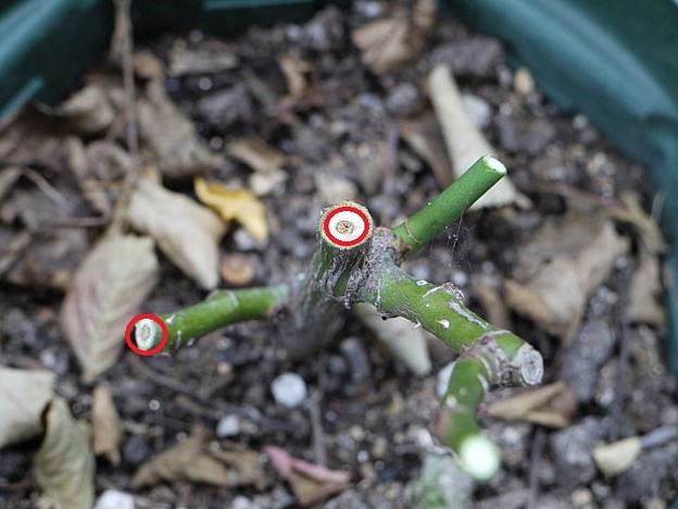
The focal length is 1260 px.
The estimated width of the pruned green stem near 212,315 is 0.7 cm.
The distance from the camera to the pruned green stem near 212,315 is 28.5 cm.
